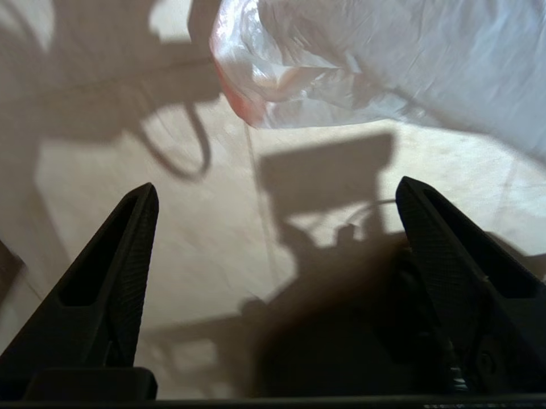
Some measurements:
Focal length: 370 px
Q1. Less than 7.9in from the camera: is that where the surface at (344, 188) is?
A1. nope

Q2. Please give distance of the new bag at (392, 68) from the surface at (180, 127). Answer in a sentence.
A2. A straight line from the new bag at (392, 68) to the surface at (180, 127) would be 8.1in long.

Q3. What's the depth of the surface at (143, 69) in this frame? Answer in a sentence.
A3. The surface at (143, 69) lies at roughly 12.5in from the camera.

